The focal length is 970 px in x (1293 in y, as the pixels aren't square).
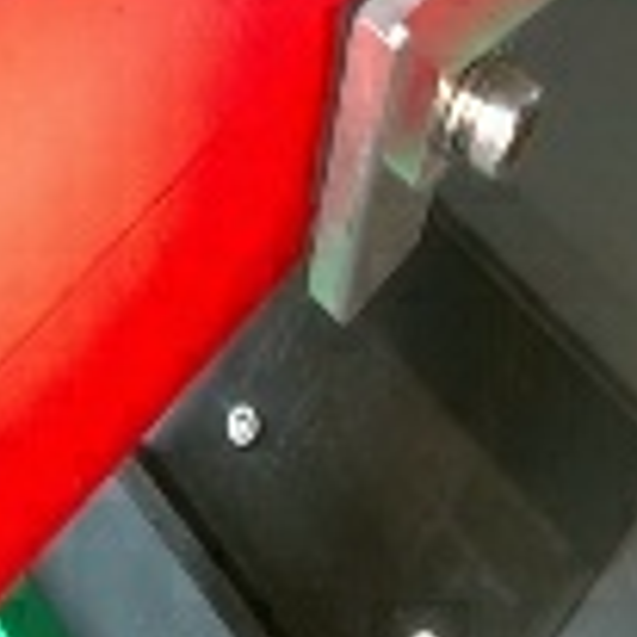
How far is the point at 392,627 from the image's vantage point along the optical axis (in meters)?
0.29

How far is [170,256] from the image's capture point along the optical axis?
123 mm

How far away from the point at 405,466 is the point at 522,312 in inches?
2.04

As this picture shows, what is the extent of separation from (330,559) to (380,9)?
0.658 ft

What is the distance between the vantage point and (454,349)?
296 mm

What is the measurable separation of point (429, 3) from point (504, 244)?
210mm

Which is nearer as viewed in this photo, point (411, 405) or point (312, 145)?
point (312, 145)

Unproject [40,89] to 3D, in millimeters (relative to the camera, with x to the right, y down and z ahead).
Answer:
(-34, -21, 115)

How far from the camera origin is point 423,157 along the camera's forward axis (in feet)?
0.41

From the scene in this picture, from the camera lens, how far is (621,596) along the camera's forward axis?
29.1 centimetres

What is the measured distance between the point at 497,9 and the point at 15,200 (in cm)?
6.0

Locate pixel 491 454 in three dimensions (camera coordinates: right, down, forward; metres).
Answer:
(0.050, 0.030, 0.298)

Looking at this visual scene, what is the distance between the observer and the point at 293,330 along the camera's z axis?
0.32m

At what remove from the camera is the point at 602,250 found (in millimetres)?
316

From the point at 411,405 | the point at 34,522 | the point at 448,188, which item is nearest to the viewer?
the point at 34,522

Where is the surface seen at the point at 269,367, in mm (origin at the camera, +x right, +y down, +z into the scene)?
(-17, 12, 317)

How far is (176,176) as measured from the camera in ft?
0.40

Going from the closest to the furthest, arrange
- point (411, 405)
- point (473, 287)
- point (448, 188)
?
point (473, 287) → point (411, 405) → point (448, 188)

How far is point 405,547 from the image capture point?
0.973 feet

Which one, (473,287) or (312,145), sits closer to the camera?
(312,145)

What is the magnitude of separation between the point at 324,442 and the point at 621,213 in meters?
0.11

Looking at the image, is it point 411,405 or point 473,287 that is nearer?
point 473,287

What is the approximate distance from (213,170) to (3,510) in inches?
1.65
